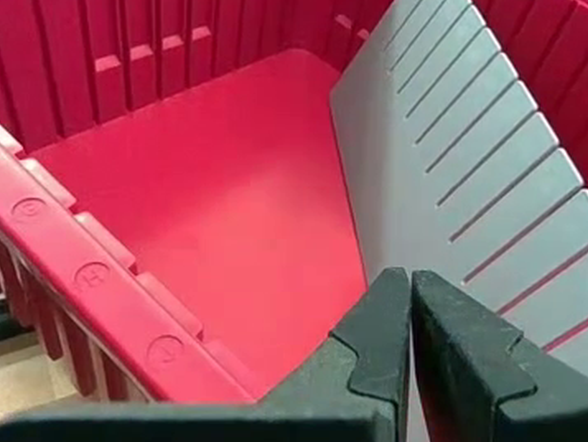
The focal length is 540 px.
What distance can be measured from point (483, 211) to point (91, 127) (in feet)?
0.873

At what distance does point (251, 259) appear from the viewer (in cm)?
32.2

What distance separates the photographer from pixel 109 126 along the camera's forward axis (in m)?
0.376

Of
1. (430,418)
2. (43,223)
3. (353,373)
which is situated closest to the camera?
(353,373)

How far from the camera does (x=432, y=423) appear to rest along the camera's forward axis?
0.281ft

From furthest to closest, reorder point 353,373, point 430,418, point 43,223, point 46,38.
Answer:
point 46,38 → point 43,223 → point 430,418 → point 353,373

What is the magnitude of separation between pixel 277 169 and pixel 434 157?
0.125m

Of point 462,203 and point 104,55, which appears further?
point 104,55

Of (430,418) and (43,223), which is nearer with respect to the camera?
(430,418)

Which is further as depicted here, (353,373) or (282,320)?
(282,320)

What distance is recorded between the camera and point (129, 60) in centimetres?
36.6

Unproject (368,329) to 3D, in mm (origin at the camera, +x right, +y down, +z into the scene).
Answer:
(11, 15, 76)

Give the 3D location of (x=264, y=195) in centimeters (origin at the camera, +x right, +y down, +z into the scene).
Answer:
(-1.8, -1.7, 35.6)

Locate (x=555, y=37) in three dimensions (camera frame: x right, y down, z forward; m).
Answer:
(0.177, -0.124, 0.336)

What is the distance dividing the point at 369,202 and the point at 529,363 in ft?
0.900

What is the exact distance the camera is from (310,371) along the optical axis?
6.6 cm

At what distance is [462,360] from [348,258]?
0.263m

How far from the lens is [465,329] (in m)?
0.075

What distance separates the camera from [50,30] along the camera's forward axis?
32.1 centimetres

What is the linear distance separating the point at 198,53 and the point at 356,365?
37.4cm

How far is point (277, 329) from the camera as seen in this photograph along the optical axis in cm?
29.6

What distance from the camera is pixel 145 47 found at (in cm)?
37.0
